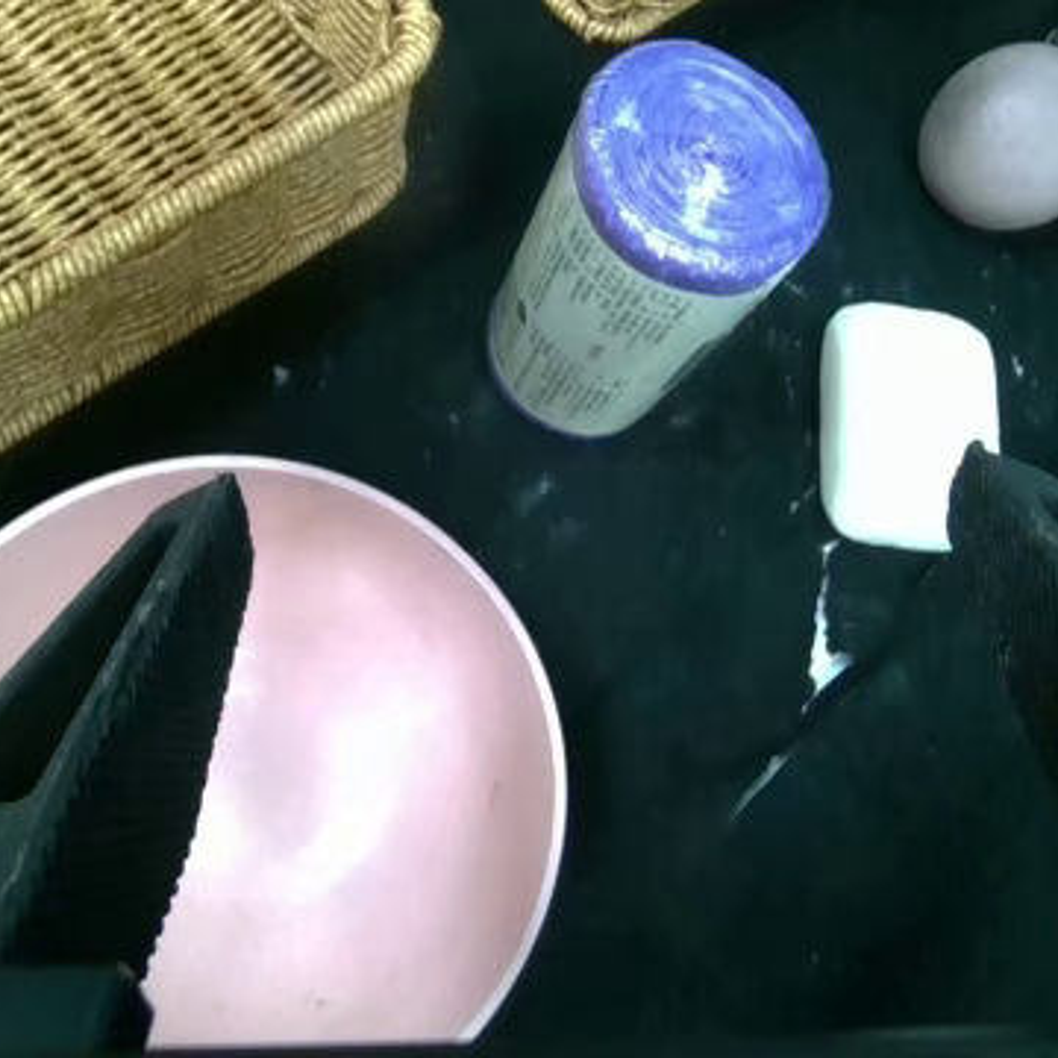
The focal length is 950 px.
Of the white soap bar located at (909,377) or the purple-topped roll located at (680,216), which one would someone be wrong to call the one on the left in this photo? the white soap bar
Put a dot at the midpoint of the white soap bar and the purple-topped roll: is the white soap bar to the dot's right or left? right
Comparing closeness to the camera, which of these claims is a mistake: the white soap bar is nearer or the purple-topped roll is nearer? the white soap bar is nearer
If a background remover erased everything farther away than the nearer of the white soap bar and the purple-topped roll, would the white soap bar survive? no
